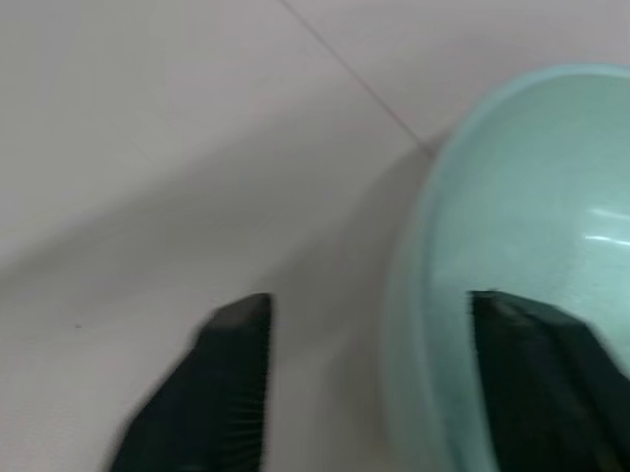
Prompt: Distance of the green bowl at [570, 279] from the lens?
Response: 14.9 cm

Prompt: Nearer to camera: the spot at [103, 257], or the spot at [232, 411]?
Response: The spot at [232, 411]

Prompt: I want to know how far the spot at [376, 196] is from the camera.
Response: 16.4 cm

